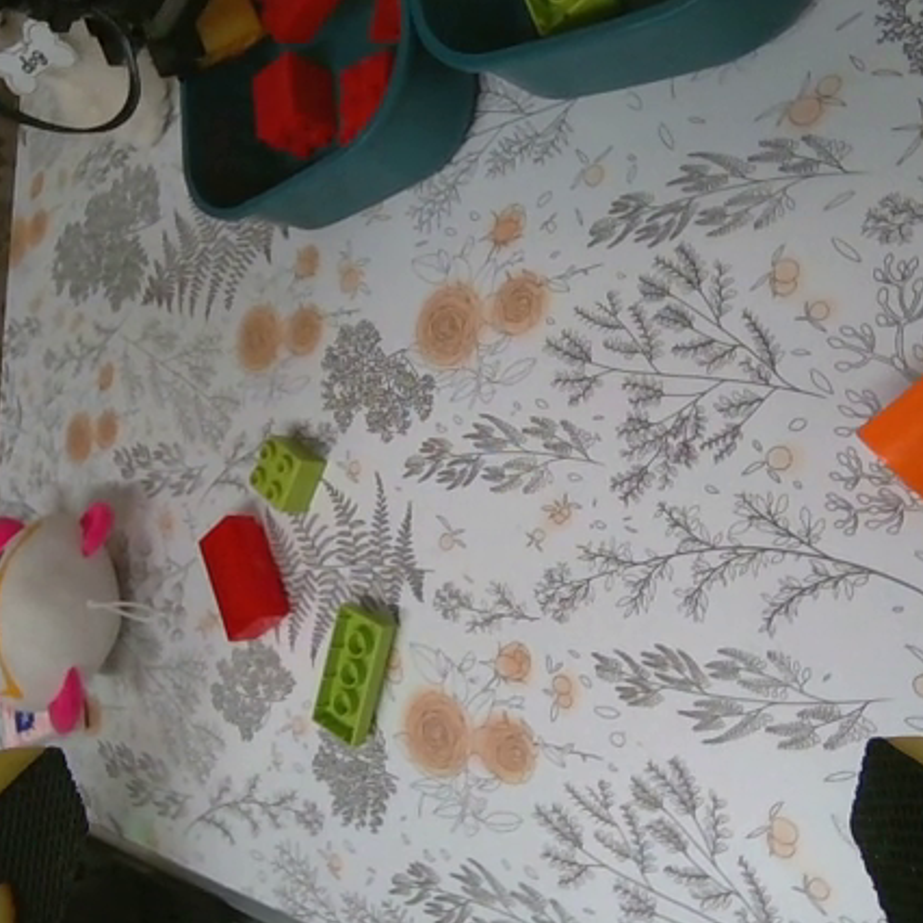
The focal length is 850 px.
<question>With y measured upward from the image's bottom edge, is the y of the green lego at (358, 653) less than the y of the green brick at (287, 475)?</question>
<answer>yes</answer>
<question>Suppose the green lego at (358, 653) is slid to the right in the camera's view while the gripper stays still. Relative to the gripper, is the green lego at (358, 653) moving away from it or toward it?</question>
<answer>toward it</answer>
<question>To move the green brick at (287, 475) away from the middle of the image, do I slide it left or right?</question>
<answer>left</answer>
